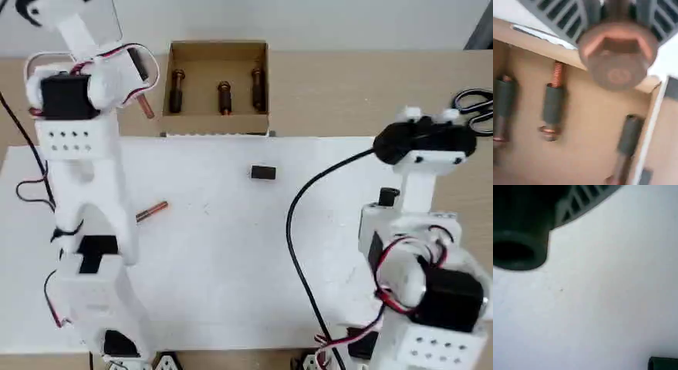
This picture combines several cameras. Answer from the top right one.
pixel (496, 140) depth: 10.4 inches
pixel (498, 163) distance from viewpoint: 11.2 inches
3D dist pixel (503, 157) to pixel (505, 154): 0.3 inches
